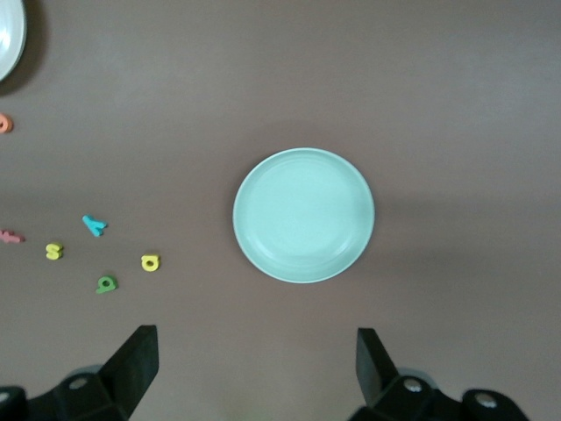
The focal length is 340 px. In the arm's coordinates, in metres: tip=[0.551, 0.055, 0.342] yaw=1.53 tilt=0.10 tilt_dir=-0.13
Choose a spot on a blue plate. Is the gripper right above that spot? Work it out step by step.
Blue plate: pixel (304, 203)
Where the gripper would land: (274, 202)
Gap right in the image: about 0.043 m
Gap up in the image: about -0.001 m
Image right, in the arm's axes = (cos(yaw), sin(yaw)) = (cos(1.53), sin(1.53)) = (0.041, 0.999)
Image up, in the arm's axes = (-sin(yaw), cos(yaw)) = (-0.999, 0.041)
Move = gap right * image right + gap up * image up = 0.043 * (0.041, 0.999) + (-0.001) * (-0.999, 0.041) = (0.003, 0.043) m
Target = tip + move = (0.551, 0.055) + (0.003, 0.043) = (0.554, 0.098) m
Distance to move = sqrt(0.003^2 + 0.043^2) = 0.043 m
Lined up (within 0.02 m)? 0.043 >= 0.02, so no
